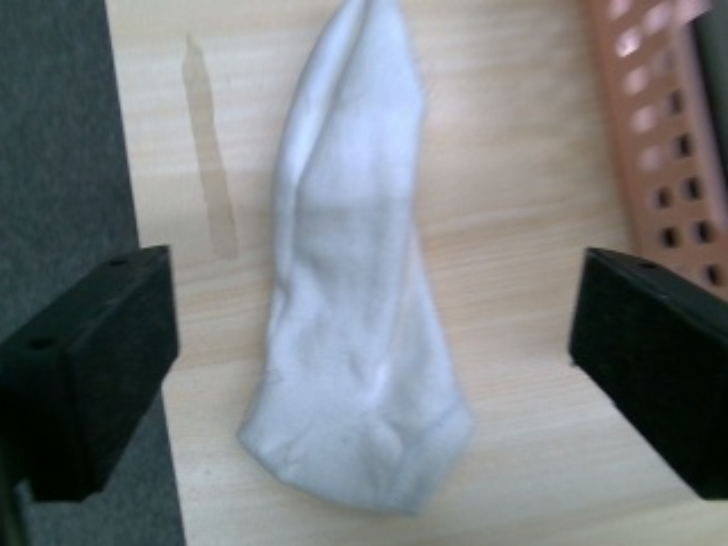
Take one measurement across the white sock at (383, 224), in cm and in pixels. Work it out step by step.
True size ≈ 16.6 cm
Endpoints: (344, 503), (409, 44)
Apparent size = √((409 - 344)² + (503 - 44)²) = 464 px
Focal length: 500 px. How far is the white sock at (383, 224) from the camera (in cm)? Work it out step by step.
Distance from the camera = focal length · true size / apparent size = 500 · 16.6 / 464 = 17.9 cm
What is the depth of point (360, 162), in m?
0.168
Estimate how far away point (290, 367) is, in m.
0.184
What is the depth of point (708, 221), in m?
0.162
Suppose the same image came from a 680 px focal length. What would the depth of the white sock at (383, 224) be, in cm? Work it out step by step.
Distance from the camera = focal length · true size / apparent size = 680 · 16.6 / 464 = 24.3 cm
